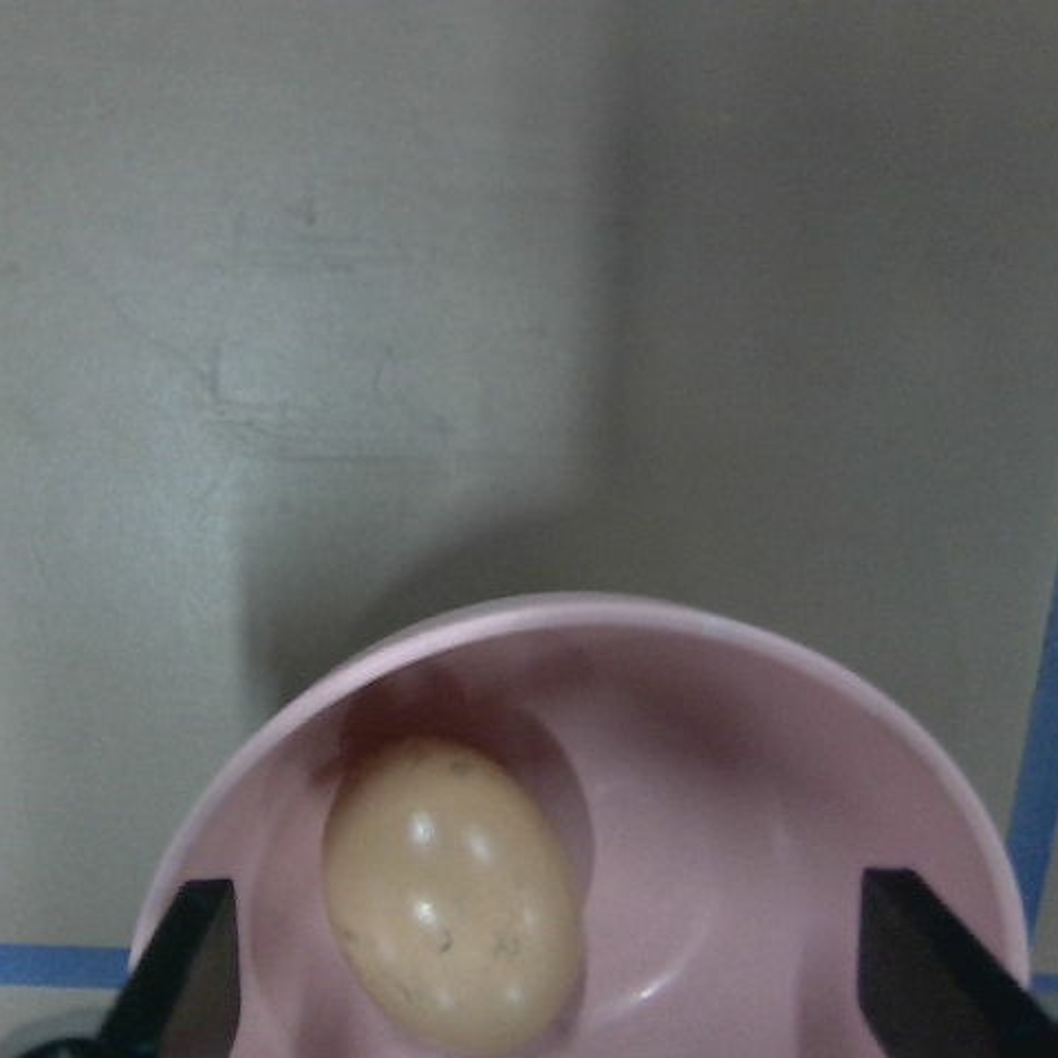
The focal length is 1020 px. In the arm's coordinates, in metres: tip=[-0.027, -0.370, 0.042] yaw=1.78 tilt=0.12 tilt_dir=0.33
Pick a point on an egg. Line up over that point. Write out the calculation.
Egg: pixel (446, 871)
Spot straight below the gripper: (533, 862)
Offset right in the image ≈ -0.014 m
Offset up in the image ≈ 0.000 m
Image right, in the arm's axes = (cos(yaw), sin(yaw)) = (cos(1.78), sin(1.78)) = (-0.208, 0.978)
Image up, in the arm's axes = (-sin(yaw), cos(yaw)) = (-0.978, -0.208)
Move = offset right × image right + offset up × image up = -0.014 × (-0.208, 0.978) + 0.000 × (-0.978, -0.208) = (0.003, -0.014) m
New position = tip + move = (-0.027, -0.370) + (0.003, -0.014) = (-0.024, -0.384) m
Length of the move = √(0.003² + (-0.014)²) = 0.014 m
Lined up before the move (within 0.02 m)? 0.014 < 0.02, so yes
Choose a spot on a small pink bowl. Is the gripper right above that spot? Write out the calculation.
Small pink bowl: pixel (721, 776)
Spot straight below the gripper: (533, 862)
Offset right in the image ≈ 0.038 m
Offset up in the image ≈ 0.004 m
Image right, in the arm's axes = (cos(yaw), sin(yaw)) = (cos(1.78), sin(1.78)) = (-0.208, 0.978)
Image up, in the arm's axes = (-sin(yaw), cos(yaw)) = (-0.978, -0.208)
Move = offset right × image right + offset up × image up = 0.038 × (-0.208, 0.978) + 0.004 × (-0.978, -0.208) = (-0.012, 0.036) m
New position = tip + move = (-0.027, -0.370) + (-0.012, 0.036) = (-0.039, -0.334) m
Length of the move = √((-0.012)² + 0.036²) = 0.038 m
Lined up (within 0.02 m)? 0.038 ≥ 0.02, so no
